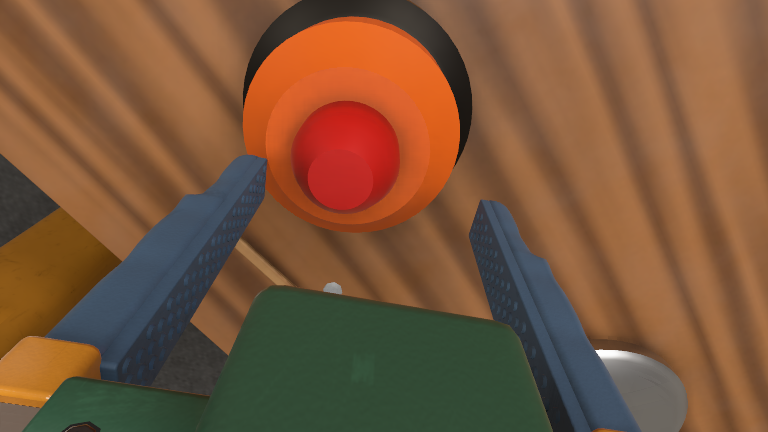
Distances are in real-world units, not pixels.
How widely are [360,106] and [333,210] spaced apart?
42 mm

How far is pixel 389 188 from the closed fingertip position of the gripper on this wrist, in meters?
0.011

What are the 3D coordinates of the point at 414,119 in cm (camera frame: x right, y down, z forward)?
(1.3, -4.0, 17.9)

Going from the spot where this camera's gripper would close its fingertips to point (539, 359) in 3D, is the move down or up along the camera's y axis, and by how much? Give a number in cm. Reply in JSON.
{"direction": "down", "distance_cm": 3.9}

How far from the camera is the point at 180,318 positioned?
9.8 centimetres

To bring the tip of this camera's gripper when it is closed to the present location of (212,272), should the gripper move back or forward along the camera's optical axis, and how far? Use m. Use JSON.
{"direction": "back", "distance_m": 0.051}

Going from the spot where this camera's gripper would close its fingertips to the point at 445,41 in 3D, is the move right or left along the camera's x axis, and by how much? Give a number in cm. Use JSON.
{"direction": "right", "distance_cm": 3.5}

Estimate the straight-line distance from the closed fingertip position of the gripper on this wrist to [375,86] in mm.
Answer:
45

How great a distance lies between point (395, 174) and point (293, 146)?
0.041 m

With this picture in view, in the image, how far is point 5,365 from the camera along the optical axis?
0.217 feet

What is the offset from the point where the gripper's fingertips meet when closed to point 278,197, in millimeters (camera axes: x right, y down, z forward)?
(-47, -2, 44)

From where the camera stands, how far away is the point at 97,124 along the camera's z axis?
289 mm

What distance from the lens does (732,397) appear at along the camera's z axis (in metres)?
0.399

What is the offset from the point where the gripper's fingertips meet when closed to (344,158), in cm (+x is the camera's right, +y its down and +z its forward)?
(-0.9, -1.4, -1.3)

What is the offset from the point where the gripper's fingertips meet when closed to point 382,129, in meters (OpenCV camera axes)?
(0.004, -0.026, -0.002)

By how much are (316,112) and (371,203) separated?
42mm

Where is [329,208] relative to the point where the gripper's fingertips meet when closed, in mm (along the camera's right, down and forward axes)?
(-16, 4, -1)

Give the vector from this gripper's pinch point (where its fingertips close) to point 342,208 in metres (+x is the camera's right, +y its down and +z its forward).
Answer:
(-0.011, 0.004, -0.003)

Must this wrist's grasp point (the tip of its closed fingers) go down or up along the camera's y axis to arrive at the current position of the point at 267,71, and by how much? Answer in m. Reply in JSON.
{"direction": "up", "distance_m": 0.054}

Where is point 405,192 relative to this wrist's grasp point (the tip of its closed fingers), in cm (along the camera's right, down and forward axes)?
(1.4, -0.4, 2.6)
